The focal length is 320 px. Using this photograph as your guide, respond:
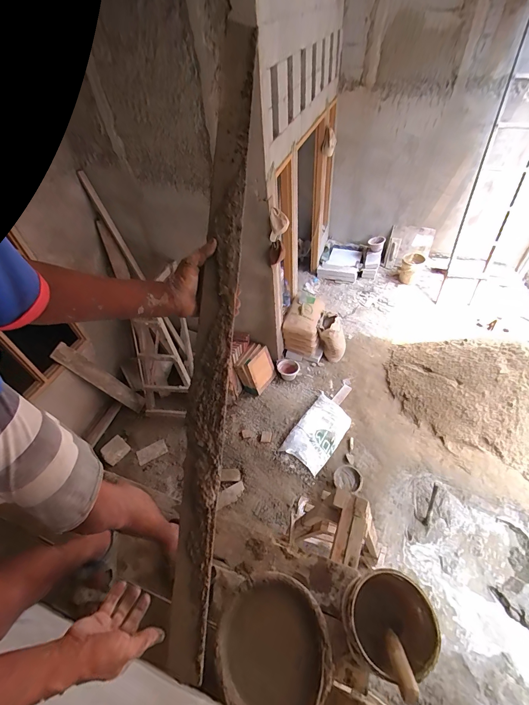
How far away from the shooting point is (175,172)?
2438 millimetres

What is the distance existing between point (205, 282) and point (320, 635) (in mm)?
767

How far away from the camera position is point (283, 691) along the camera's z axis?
2.058 ft

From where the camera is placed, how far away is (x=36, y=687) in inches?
13.76

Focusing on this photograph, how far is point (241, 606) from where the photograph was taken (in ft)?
2.410

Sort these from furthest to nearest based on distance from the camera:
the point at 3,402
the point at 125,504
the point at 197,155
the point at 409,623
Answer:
the point at 197,155 > the point at 409,623 > the point at 125,504 > the point at 3,402

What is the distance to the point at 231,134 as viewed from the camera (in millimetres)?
530

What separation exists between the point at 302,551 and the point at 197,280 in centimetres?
84.0

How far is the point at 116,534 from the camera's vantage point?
94.0 cm

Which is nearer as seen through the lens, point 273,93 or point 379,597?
point 379,597

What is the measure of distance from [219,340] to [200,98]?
216.3cm

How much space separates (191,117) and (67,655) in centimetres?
255.0

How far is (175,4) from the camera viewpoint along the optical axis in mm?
1694

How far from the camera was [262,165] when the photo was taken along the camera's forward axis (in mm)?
2335

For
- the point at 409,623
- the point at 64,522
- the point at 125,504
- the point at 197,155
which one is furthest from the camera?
the point at 197,155

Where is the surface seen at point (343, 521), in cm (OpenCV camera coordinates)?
(25.1, 54.0, 101.1)

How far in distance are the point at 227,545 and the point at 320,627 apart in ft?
1.148

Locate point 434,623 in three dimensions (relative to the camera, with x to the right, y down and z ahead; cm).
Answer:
(36.5, 58.2, 68.2)

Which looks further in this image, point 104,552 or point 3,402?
point 104,552

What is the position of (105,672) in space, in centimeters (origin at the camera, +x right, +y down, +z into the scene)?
(-19.7, 39.5, 39.2)

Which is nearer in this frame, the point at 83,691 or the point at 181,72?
the point at 83,691

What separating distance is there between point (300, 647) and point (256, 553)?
0.922 feet

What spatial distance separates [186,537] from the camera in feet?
1.633
